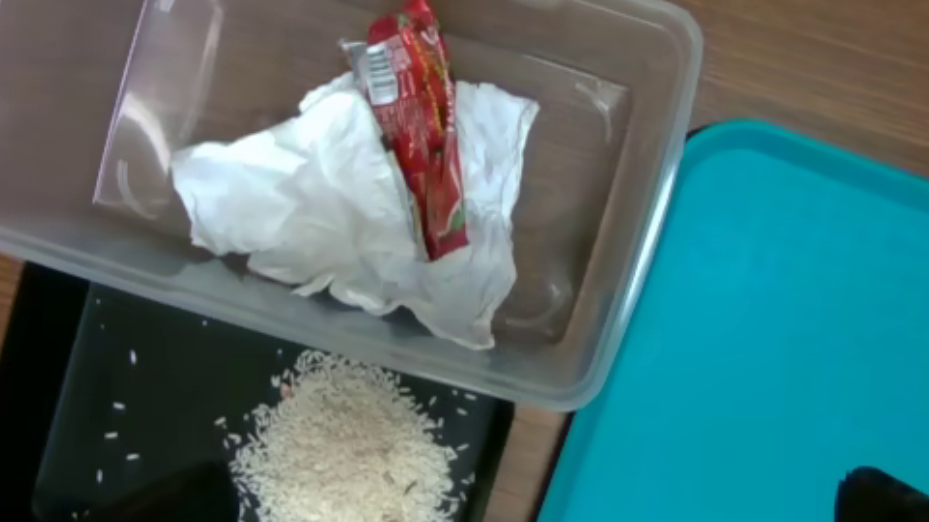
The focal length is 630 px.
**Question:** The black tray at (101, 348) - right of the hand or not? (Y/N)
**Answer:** N

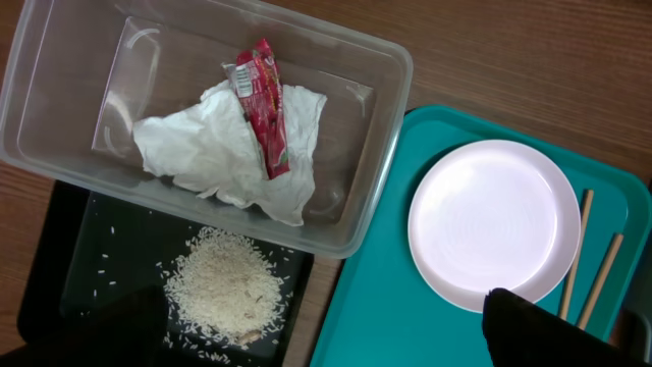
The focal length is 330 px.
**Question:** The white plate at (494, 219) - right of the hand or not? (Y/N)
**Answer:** Y

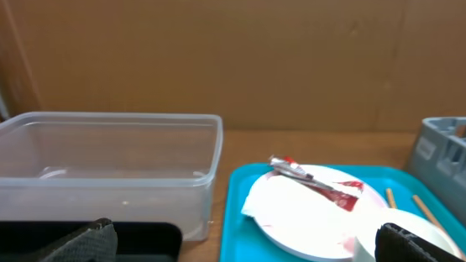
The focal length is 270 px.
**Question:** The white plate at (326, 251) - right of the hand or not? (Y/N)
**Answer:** Y

